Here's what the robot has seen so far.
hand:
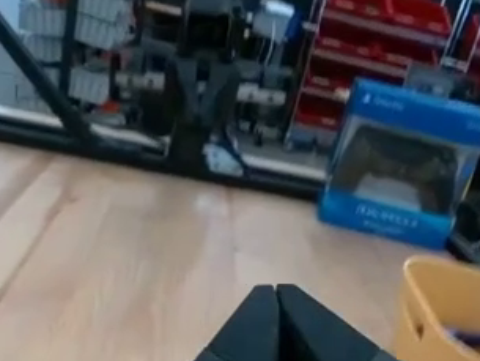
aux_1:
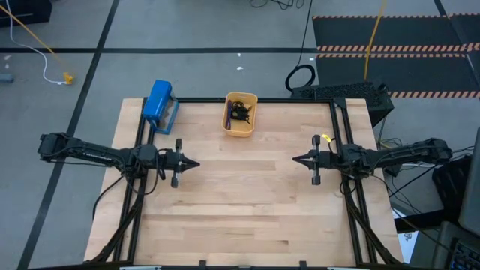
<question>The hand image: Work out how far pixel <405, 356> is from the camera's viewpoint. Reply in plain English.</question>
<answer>Close to 36.7 centimeters.</answer>
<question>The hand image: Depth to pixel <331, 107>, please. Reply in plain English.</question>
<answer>Approximately 412.0 centimeters.</answer>
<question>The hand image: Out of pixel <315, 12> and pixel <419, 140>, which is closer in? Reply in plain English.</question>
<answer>Pretty sure it's pixel <419, 140>.</answer>
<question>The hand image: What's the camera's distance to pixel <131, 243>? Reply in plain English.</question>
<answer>50.0 centimeters or so.</answer>
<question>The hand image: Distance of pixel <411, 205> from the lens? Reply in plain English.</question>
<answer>Around 66.7 centimeters.</answer>
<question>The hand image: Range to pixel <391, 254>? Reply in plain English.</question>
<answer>Maybe 63.1 centimeters.</answer>
